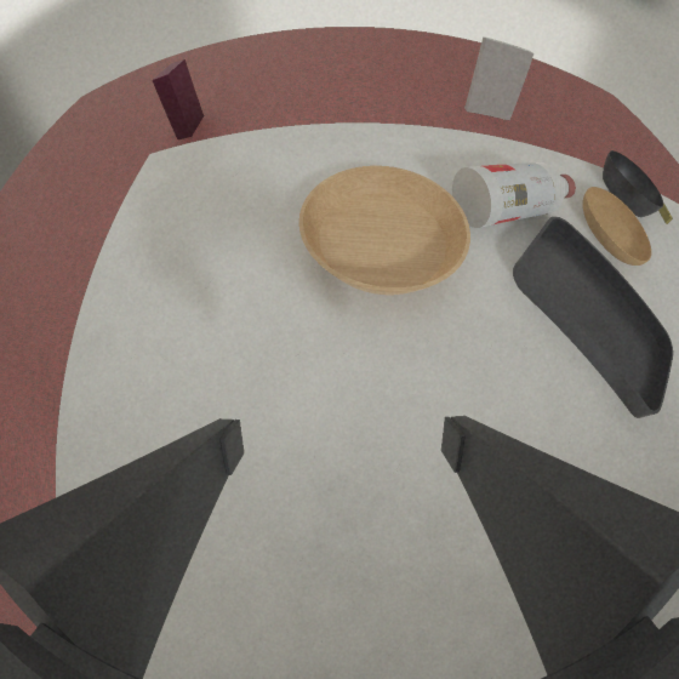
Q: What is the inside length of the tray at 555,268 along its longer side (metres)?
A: 0.213 metres.
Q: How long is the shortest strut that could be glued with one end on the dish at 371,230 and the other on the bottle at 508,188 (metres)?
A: 0.017 metres.
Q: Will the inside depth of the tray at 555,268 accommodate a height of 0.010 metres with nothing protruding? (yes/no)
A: Yes.
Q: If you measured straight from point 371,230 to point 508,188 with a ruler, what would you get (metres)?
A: 0.135 metres.
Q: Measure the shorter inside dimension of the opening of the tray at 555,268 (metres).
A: 0.110 metres.
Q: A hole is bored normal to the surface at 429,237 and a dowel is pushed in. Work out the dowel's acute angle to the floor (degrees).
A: 90 degrees.
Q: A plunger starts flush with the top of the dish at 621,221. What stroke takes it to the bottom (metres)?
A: 0.021 metres.
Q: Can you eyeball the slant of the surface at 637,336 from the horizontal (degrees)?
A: 0 degrees.
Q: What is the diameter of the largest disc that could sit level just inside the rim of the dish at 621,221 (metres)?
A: 0.123 metres.
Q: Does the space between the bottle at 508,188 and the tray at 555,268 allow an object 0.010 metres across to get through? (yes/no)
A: No.
